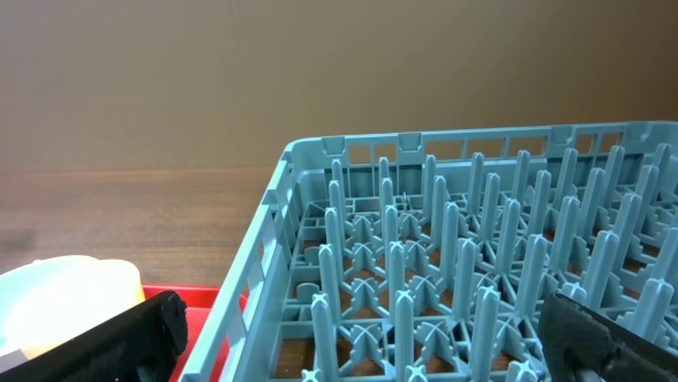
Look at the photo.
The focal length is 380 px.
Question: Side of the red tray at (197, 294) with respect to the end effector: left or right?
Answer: left

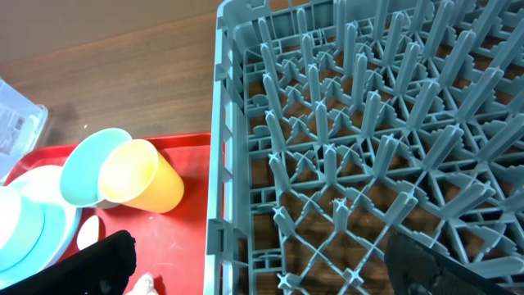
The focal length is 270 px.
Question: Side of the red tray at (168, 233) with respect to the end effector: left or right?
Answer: left

